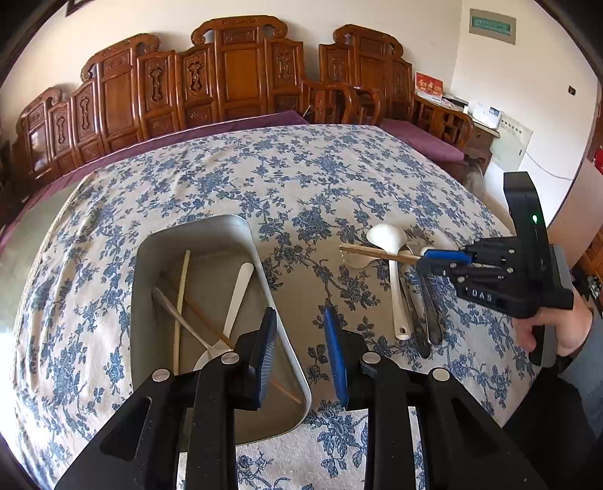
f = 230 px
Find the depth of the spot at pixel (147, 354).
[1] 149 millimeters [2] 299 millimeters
1
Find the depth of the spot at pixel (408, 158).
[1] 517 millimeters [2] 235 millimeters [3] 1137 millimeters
1
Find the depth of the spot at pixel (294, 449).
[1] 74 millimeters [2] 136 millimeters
2
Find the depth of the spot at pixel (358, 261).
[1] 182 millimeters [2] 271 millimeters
2
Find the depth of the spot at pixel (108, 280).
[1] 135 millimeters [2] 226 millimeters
2
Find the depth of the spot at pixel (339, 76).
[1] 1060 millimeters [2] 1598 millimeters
1
